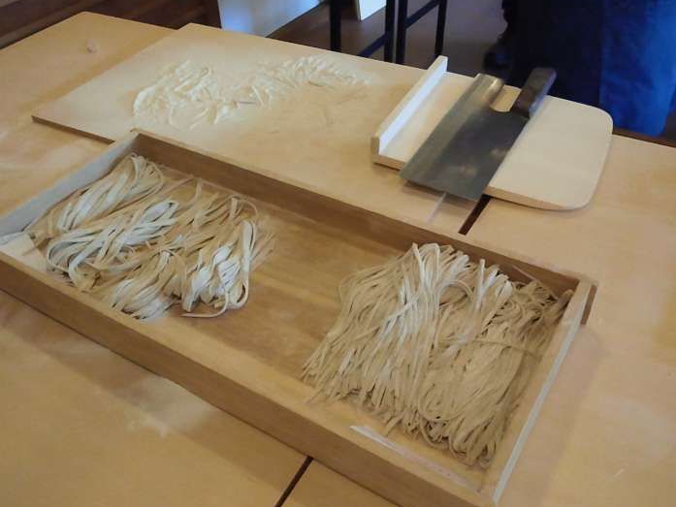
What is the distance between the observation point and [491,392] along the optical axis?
0.67 metres

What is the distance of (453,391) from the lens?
0.67m

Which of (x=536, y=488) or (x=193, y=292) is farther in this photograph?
(x=193, y=292)

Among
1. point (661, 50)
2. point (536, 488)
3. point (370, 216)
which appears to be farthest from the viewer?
point (661, 50)

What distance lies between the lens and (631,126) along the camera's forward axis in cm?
159

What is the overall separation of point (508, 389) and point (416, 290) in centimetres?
17

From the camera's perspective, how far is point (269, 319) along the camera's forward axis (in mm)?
807

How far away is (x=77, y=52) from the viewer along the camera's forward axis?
1.51m

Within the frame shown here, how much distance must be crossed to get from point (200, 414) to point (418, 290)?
308mm

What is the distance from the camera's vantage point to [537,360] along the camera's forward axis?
0.71m

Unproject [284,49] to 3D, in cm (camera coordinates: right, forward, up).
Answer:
(-13, 142, 48)

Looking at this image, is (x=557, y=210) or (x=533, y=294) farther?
(x=557, y=210)

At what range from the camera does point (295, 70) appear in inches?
52.5

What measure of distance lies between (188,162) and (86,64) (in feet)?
2.05

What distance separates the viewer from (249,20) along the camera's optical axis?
312 centimetres

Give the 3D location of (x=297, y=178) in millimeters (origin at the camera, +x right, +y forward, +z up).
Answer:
(-69, 1021, 127)

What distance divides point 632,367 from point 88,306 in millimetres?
662

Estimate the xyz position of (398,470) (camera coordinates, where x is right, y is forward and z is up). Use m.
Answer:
(0.06, 0.55, -0.20)

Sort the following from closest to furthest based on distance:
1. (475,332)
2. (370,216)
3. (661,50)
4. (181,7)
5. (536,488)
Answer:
(536,488) < (475,332) < (370,216) < (661,50) < (181,7)

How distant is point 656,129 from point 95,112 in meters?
1.41

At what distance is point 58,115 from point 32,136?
0.07 meters

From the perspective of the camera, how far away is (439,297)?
2.52 feet

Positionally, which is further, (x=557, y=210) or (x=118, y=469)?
(x=557, y=210)
